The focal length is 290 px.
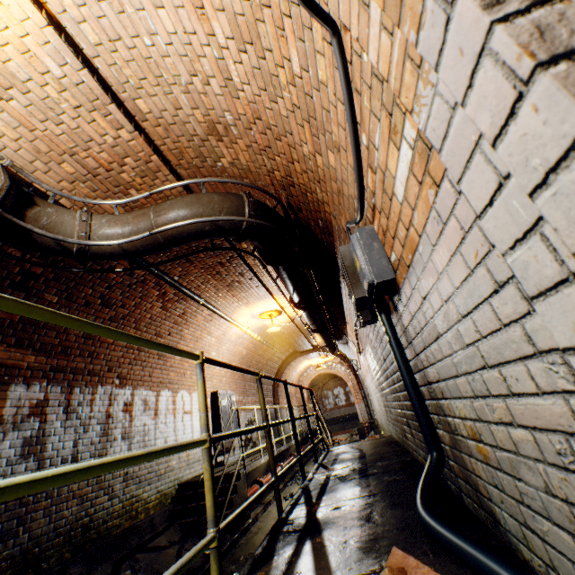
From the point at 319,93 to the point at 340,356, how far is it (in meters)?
14.3

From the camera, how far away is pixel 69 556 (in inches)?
147

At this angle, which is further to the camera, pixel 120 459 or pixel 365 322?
pixel 365 322

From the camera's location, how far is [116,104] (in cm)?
277

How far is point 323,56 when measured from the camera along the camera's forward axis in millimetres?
1447

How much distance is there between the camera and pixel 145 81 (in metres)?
2.64

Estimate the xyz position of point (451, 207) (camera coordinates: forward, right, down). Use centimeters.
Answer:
(90, 51, -25)

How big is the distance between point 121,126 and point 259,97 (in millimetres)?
1613

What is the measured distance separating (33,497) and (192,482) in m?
3.16

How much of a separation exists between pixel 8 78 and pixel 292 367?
16.4m

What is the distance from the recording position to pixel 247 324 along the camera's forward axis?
9.28 meters

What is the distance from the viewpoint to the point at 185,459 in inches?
258

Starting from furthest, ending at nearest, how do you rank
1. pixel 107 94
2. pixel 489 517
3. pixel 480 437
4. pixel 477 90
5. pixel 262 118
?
pixel 107 94 > pixel 262 118 > pixel 489 517 > pixel 480 437 > pixel 477 90

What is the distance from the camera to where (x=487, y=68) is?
1.26ft

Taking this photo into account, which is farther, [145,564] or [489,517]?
[145,564]

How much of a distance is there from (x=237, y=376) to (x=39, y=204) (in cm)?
887

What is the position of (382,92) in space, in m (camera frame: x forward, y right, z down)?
(1.09, 0.36, -0.74)

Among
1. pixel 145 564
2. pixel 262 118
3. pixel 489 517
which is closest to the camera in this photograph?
pixel 489 517

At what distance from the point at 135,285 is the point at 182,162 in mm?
2611

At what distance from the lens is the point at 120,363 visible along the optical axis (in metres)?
5.32

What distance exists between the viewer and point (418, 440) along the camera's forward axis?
288cm

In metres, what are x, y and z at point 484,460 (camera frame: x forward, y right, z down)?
(1.28, 0.88, 0.77)
